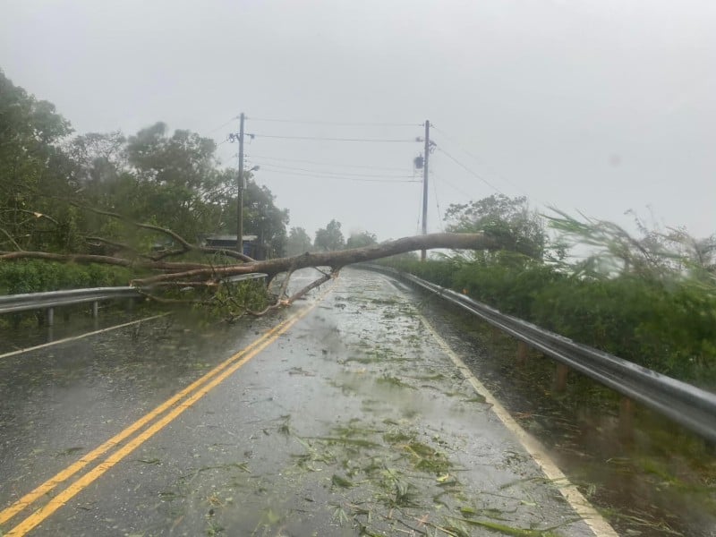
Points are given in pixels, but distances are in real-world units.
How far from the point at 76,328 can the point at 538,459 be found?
1062 cm

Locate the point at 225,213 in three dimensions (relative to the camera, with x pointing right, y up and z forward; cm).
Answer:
(-1130, 471, 4950)

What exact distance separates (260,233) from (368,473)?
7010cm

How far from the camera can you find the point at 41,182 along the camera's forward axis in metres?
29.0

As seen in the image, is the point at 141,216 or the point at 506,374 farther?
the point at 141,216

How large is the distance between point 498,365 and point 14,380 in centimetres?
708

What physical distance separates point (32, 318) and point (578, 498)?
13056 millimetres

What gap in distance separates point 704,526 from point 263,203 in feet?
250

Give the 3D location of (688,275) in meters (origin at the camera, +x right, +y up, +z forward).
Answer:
(3.65, -0.07, 6.39)

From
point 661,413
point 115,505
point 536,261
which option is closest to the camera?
point 115,505

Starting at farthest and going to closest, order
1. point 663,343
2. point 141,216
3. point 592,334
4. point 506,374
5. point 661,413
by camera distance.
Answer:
point 141,216
point 506,374
point 592,334
point 663,343
point 661,413

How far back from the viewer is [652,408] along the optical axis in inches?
195

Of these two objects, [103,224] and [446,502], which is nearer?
[446,502]

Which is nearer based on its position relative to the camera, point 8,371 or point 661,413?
point 661,413

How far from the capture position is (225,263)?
49.9ft

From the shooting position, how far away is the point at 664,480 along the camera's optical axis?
15.2 ft

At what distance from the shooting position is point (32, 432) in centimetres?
534

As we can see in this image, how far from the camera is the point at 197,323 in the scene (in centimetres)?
1361

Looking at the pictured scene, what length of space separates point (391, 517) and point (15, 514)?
240cm

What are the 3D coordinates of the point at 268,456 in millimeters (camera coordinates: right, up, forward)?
(-751, -1565, 4828)

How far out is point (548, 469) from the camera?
4.73 meters

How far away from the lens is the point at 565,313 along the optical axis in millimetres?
7730

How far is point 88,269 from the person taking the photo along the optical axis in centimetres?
1516
